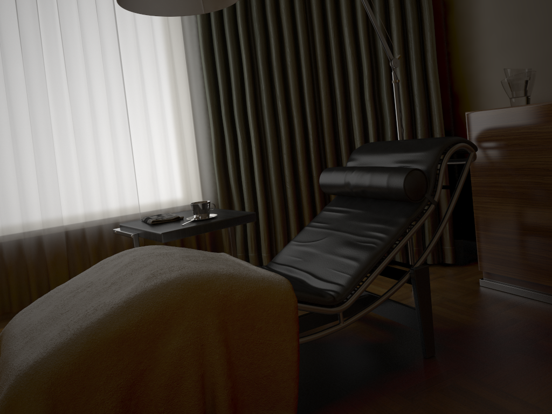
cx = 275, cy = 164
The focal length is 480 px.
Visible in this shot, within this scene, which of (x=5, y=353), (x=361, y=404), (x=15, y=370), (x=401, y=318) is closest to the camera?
(x=15, y=370)

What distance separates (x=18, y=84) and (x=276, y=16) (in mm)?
1606

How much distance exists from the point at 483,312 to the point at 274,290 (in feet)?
3.83

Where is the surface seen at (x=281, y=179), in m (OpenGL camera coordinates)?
(0.03, -0.10, -3.11)

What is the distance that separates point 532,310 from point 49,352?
1.91m

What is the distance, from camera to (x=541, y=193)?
210 centimetres

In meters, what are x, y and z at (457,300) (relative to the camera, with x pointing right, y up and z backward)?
(0.87, -0.66, -2.29)

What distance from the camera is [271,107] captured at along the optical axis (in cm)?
309

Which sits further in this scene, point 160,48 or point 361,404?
point 160,48

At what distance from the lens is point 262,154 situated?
3.15 meters

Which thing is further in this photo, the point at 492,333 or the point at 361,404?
the point at 492,333

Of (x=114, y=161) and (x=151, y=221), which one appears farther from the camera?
(x=114, y=161)

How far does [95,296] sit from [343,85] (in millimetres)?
2070

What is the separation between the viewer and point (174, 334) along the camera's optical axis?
4.23 feet

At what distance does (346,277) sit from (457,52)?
186 cm

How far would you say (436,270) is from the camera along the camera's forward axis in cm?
279

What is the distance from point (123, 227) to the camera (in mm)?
2396

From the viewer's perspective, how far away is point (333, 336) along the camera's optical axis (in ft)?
6.68

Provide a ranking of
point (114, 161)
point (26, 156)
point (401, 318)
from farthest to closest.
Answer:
1. point (114, 161)
2. point (26, 156)
3. point (401, 318)

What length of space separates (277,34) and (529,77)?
4.91 ft

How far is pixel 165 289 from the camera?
131 cm

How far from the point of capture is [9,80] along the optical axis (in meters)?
2.72

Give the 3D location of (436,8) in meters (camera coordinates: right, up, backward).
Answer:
(1.01, 0.98, -2.98)
